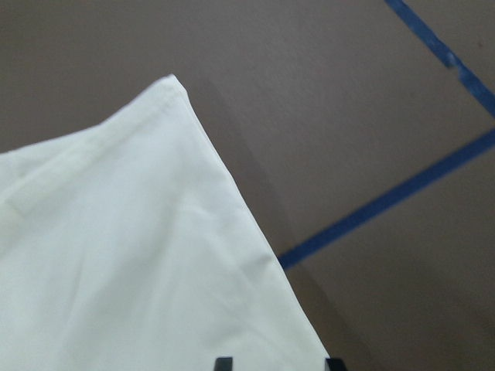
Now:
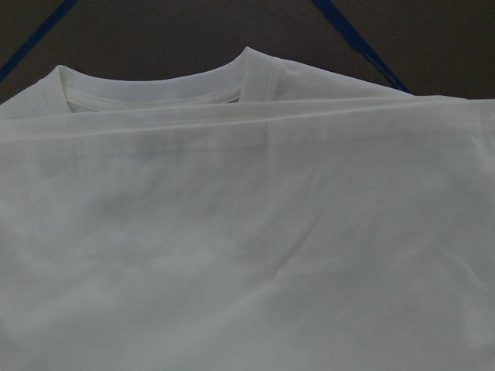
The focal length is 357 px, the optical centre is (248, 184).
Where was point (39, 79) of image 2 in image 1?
out of view
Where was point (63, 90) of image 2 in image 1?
out of view
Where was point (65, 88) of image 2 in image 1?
out of view
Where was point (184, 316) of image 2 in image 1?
out of view
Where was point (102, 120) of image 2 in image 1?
out of view
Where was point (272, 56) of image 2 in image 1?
out of view
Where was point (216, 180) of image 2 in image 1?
out of view
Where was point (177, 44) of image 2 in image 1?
out of view
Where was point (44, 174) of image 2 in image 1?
out of view
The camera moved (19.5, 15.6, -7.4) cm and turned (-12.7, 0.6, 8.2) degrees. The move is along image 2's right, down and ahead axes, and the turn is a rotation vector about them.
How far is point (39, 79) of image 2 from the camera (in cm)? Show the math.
Same point in image 1: out of view, so can't triangulate
Depth ≈ 31.1 cm
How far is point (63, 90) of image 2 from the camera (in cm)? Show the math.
Same point in image 1: out of view, so can't triangulate
Depth ≈ 30.3 cm
